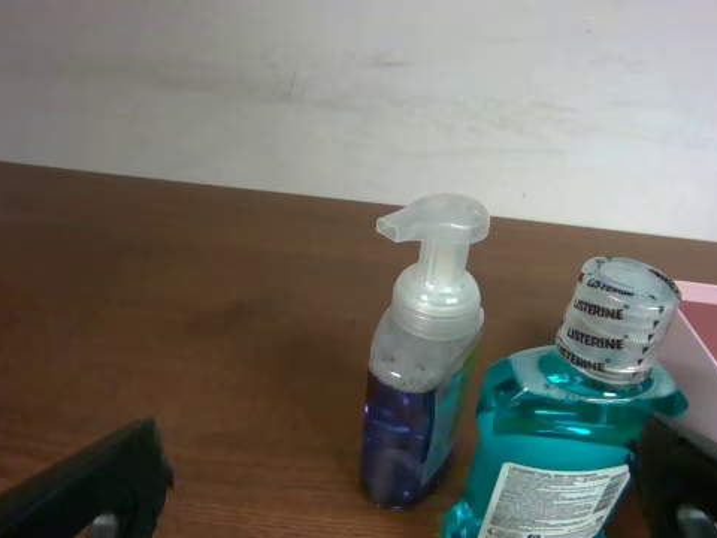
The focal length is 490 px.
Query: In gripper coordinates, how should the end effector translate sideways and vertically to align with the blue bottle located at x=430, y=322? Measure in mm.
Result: It's 12 mm to the right and 43 mm down in the gripper's frame.
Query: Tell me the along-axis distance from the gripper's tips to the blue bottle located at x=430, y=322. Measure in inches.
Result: 4.4 in along the approach axis.
